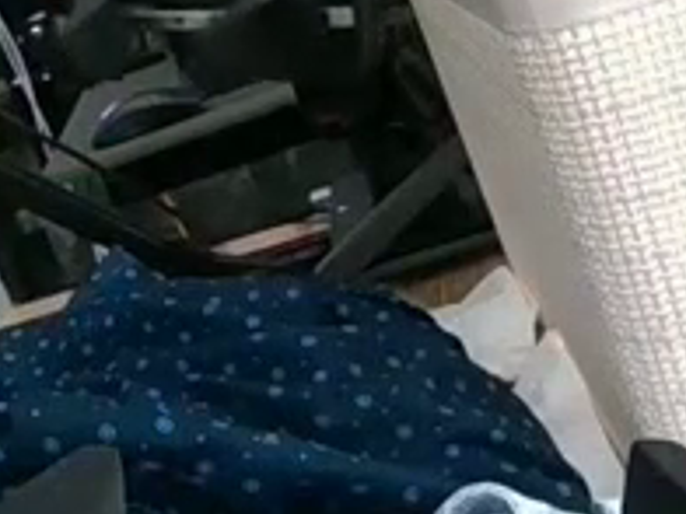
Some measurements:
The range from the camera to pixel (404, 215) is seventy-three centimetres.
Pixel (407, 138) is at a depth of seventy-five centimetres.
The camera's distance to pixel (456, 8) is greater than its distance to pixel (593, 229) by eight centimetres.
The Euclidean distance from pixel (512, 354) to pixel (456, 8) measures twenty centimetres.
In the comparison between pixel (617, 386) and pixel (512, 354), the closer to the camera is pixel (617, 386).
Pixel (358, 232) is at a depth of seventy-four centimetres.
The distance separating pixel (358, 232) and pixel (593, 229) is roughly forty-one centimetres.
